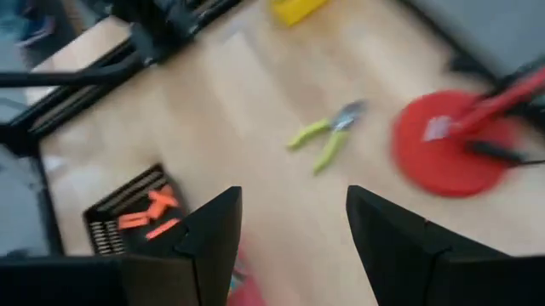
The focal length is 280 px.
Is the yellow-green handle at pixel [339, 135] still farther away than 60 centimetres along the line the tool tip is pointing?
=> No
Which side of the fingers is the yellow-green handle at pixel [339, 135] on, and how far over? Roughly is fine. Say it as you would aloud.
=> Nine centimetres right
